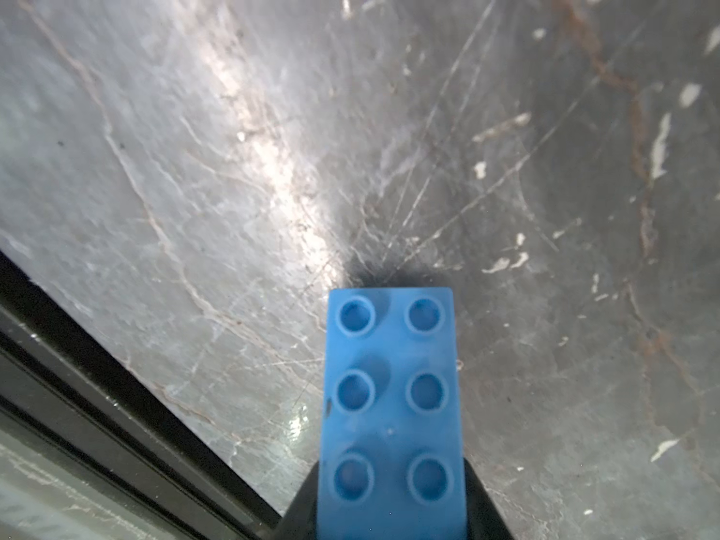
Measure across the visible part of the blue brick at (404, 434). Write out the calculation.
True span ≈ 3.1 cm
Endpoints: (322, 434), (460, 434)
Apparent span = 460 − 322 = 138 px
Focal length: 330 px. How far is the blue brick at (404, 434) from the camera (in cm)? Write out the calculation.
Depth = focal length × true span / apparent span = 330 × 3.1 / 138 = 7.4 cm
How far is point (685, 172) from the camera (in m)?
0.078
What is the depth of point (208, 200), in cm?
8.3
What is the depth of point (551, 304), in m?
0.099
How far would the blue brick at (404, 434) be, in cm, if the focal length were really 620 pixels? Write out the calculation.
Depth = focal length × true span / apparent span = 620 × 3.1 / 138 = 13.9 cm
